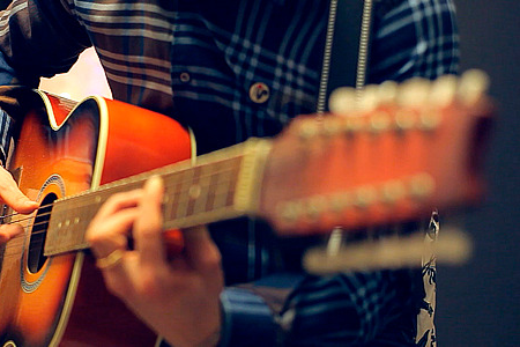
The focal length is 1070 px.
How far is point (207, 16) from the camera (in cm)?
132.0
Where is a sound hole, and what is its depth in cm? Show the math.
Position in the image: (39, 235)
Edge pixels: (31, 272), (49, 193)
Span in the image = sqrt((49 - 31)^2 + (272 - 193)^2) = 81 px
True span: about 10.4 cm
Distance from the camera = focal length * true span / span in the image = 1070 * 10.4 / 81 = 137.4 cm
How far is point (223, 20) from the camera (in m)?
1.31
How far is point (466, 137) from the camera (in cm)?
86.3
